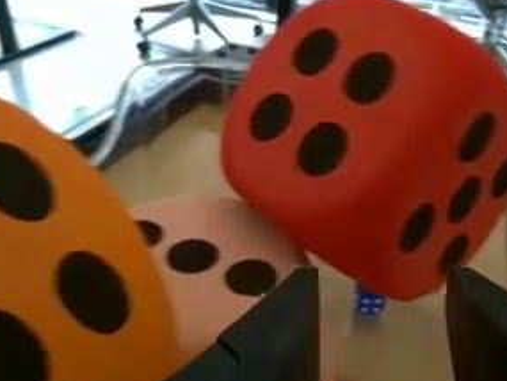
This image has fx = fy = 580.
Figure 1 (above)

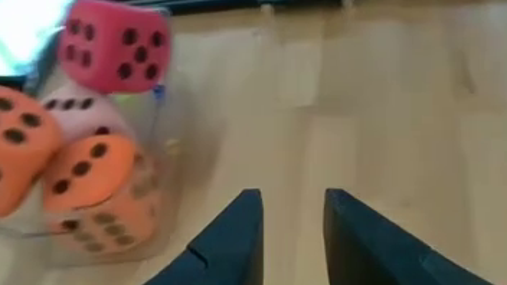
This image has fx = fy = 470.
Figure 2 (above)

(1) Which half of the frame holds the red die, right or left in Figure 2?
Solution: left
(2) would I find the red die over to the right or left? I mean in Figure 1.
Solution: right
